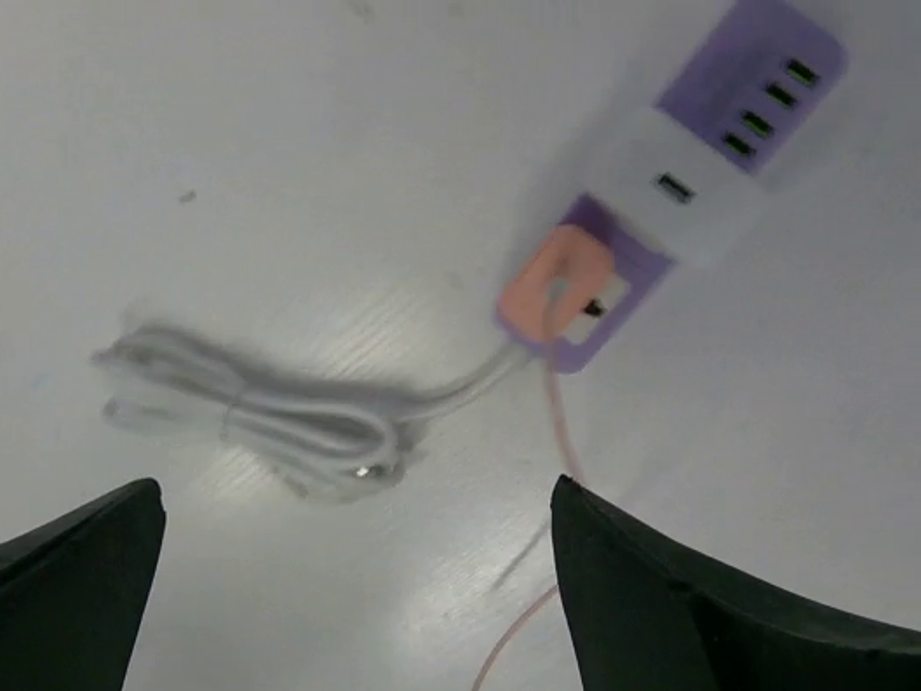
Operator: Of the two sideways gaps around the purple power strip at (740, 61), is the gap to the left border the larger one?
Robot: yes
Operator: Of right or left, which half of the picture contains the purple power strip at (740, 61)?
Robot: right
